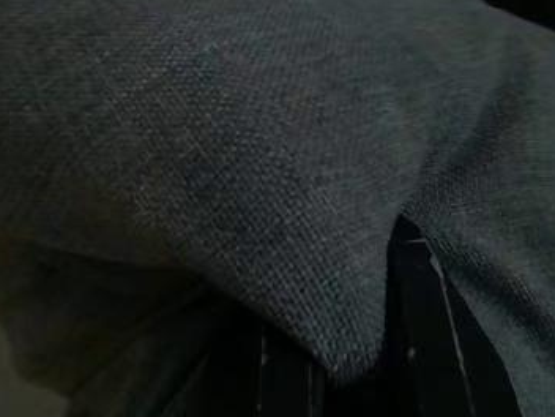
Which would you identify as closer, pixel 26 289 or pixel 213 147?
pixel 213 147

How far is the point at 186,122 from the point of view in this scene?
73 mm

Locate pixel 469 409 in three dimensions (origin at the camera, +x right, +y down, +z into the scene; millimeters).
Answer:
(20, 21, 68)

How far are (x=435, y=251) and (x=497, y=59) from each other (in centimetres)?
4.9

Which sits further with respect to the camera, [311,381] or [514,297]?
[514,297]

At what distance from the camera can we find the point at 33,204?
8.5 centimetres

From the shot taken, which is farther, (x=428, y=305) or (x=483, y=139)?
(x=483, y=139)

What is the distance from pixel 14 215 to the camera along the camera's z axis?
0.09m

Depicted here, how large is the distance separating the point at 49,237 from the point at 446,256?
60mm

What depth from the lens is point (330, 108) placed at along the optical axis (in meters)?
0.08

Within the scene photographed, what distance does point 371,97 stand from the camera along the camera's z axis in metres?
0.09

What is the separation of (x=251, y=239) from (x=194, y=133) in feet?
0.04

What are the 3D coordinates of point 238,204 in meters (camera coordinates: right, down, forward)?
(-0.004, -0.001, 0.071)

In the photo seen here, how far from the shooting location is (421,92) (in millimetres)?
103

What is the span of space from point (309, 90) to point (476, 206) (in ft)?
0.15

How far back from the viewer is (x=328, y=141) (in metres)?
0.08

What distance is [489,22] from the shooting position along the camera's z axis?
13.5cm

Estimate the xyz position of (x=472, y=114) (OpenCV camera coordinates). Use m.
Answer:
(0.036, -0.017, 0.117)

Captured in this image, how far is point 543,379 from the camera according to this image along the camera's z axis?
10.1 centimetres

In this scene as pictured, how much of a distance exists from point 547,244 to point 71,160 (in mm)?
82
